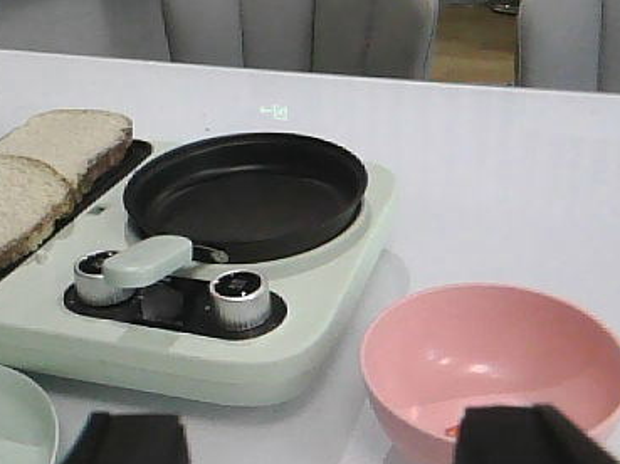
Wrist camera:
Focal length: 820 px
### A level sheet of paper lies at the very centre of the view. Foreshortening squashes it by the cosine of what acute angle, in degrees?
61°.

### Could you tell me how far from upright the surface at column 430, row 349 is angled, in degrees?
32°.

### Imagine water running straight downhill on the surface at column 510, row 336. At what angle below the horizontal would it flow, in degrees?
53°.

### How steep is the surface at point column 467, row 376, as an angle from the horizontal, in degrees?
40°.

